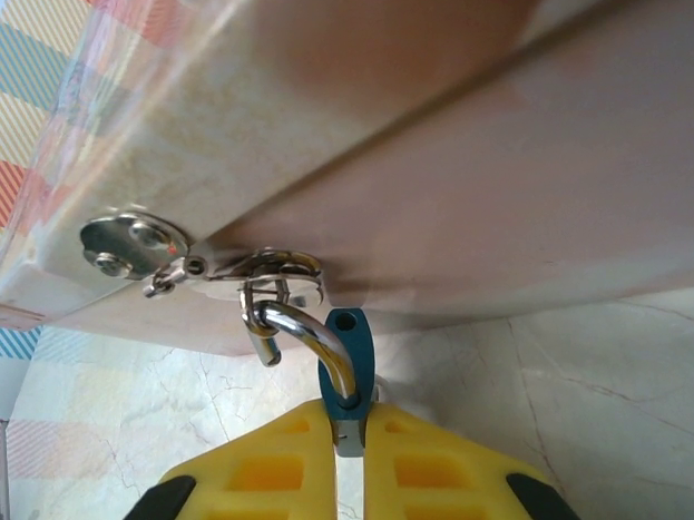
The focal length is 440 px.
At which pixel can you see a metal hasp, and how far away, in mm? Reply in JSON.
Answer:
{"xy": [269, 271], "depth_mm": 77}

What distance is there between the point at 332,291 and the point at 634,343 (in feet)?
0.19

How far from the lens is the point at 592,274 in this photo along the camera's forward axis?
0.08m

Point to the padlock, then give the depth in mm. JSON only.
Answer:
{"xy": [345, 360], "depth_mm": 83}

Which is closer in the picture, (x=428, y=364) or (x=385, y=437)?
(x=385, y=437)

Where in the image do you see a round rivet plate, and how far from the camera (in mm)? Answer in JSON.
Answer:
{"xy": [130, 239], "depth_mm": 64}

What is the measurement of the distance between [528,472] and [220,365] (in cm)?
15.2

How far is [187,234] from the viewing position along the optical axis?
2.67 inches

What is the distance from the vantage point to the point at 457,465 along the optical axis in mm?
69

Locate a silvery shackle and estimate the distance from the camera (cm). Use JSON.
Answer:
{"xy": [303, 333], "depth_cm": 7.8}

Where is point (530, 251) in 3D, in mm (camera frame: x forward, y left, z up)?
(70, -29, 1)

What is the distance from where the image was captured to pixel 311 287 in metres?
0.08

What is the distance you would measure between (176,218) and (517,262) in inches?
2.18

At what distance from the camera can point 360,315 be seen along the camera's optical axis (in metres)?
0.10

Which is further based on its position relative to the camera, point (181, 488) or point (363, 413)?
point (363, 413)

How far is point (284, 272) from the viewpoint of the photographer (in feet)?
0.26

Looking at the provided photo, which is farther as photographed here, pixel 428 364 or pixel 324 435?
pixel 428 364

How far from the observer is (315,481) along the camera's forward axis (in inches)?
2.43

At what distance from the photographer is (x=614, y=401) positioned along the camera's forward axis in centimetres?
7.9

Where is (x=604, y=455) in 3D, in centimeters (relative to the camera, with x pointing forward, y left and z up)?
(7.7, -4.6, -3.5)

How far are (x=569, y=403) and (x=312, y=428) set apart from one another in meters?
0.05
